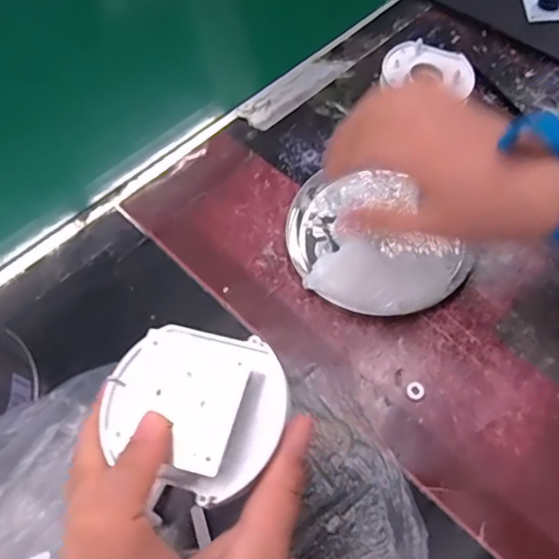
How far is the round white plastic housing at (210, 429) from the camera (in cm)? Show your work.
Edge pixels: (98, 414), (289, 414)
True size ≈ 7.3 cm
Size in pixels = 289 - 98 = 191 px
Focal length ≈ 520 px
Distance from the camera = focal length * true size / size in pixels = 520 * 7.3 / 191 = 19.9 cm
